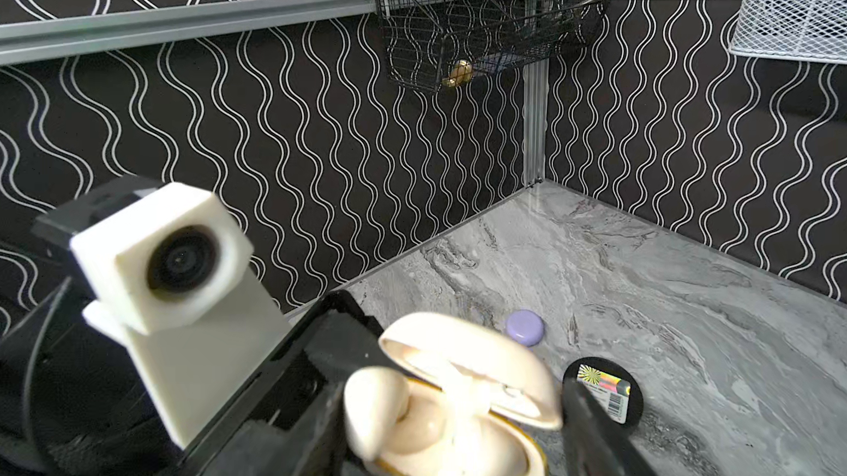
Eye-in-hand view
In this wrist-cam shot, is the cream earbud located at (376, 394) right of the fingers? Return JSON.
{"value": false}
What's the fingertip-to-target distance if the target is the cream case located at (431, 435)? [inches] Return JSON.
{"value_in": 0.4}
